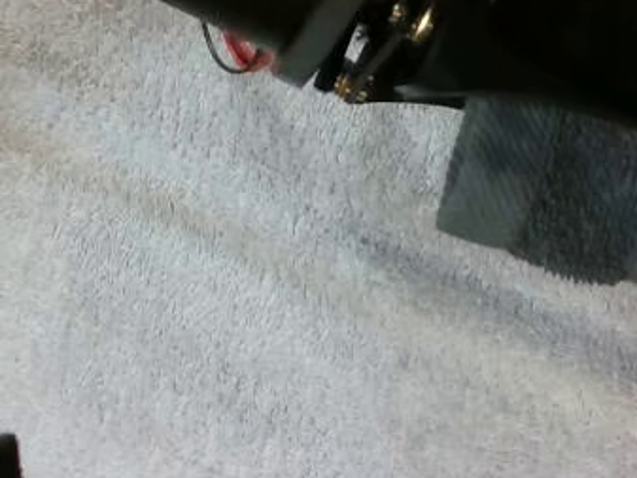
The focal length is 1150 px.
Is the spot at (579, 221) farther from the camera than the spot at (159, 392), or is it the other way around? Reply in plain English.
Looking at the spot at (579, 221) and the spot at (159, 392), the one further back is the spot at (159, 392).
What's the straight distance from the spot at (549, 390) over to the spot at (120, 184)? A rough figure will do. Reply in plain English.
The spot at (549, 390) and the spot at (120, 184) are 181 millimeters apart.
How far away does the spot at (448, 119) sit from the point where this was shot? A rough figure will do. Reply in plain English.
The distance from the camera to the spot at (448, 119) is 365 millimeters.
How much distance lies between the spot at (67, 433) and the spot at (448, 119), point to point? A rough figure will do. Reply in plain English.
distance from the spot at (67, 433) to the spot at (448, 119) is roughly 188 millimeters
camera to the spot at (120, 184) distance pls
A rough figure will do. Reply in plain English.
The spot at (120, 184) sits 433 millimeters from the camera.
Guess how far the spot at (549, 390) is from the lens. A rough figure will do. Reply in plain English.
In this image, the depth of the spot at (549, 390) is roughly 343 millimeters.
